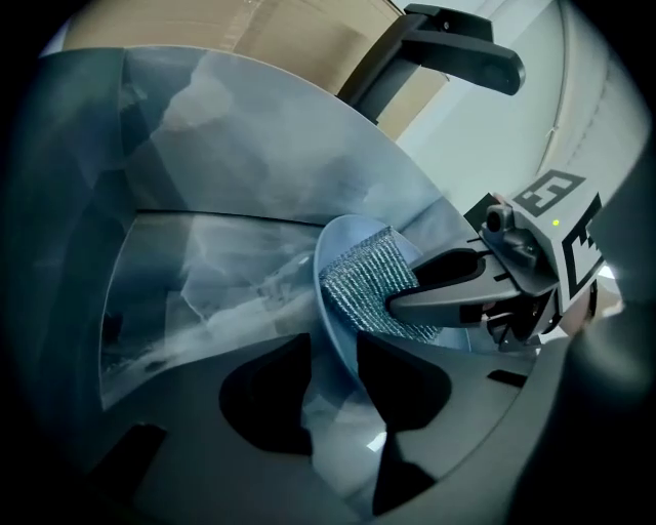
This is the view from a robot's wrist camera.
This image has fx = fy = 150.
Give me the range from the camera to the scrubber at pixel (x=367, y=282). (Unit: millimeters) 128 millimetres
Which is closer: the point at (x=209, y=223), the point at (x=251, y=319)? the point at (x=251, y=319)
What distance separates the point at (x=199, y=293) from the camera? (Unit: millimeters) 88 millimetres
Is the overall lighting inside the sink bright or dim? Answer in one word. Dim
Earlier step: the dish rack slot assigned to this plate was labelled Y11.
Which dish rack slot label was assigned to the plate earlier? The plate was assigned to the slot labelled Y11.
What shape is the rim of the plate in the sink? Round, seen as an oval
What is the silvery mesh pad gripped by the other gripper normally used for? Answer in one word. Scrubbing
